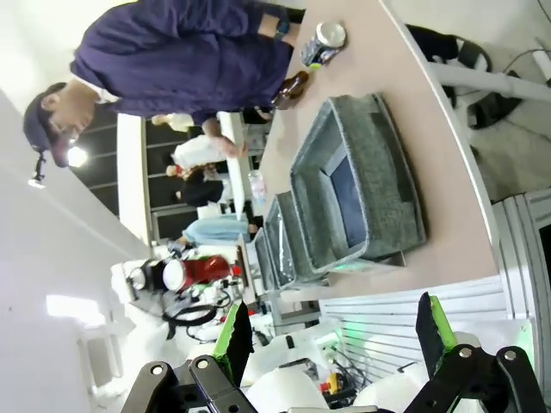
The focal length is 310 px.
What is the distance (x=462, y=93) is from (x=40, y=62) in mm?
4183

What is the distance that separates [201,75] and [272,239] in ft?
1.78

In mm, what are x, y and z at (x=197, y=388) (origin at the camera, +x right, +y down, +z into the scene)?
(-25, 58, 93)

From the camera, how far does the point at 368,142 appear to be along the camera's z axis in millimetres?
383

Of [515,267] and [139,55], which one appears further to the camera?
[139,55]

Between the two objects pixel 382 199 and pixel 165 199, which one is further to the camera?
pixel 165 199

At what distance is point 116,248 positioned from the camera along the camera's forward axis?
437.1 cm

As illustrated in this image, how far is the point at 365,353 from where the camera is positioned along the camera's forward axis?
88.7cm

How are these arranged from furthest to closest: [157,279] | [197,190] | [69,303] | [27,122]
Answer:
[197,190]
[69,303]
[27,122]
[157,279]

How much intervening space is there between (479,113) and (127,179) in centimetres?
619.0

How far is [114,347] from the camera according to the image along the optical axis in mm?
3230

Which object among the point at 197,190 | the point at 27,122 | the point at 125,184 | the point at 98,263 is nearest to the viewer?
the point at 27,122

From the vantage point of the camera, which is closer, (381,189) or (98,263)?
(381,189)

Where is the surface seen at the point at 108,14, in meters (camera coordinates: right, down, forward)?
(-0.431, -0.533, 0.629)

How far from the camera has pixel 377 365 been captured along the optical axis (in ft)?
2.67

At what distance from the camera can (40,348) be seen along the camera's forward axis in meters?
1.80

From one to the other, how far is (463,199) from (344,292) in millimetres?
431

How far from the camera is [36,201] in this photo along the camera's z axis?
2.30 meters

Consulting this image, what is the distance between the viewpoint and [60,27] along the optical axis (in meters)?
2.44

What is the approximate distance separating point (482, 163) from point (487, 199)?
1063 mm

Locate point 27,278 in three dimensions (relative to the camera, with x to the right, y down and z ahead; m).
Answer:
(-1.932, 0.496, 1.925)

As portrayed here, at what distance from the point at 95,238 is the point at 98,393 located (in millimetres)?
1957

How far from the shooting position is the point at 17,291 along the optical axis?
1.75 metres
